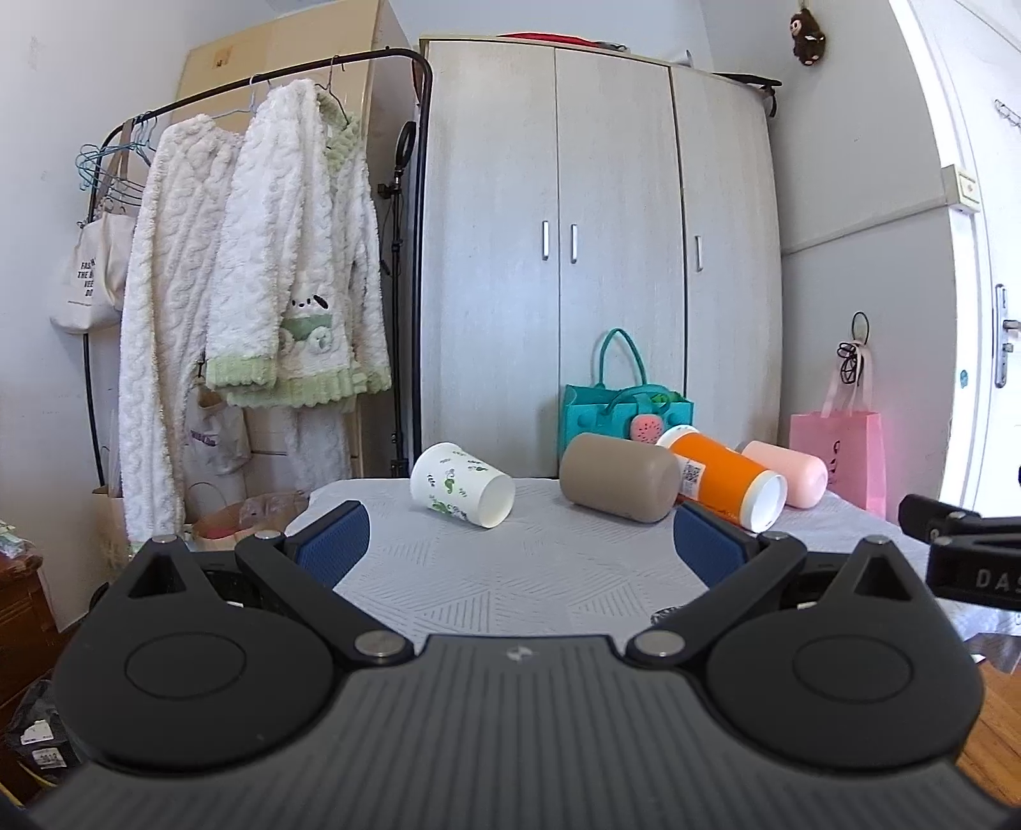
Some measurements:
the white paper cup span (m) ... 0.10
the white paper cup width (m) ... 0.06
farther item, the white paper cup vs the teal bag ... teal bag
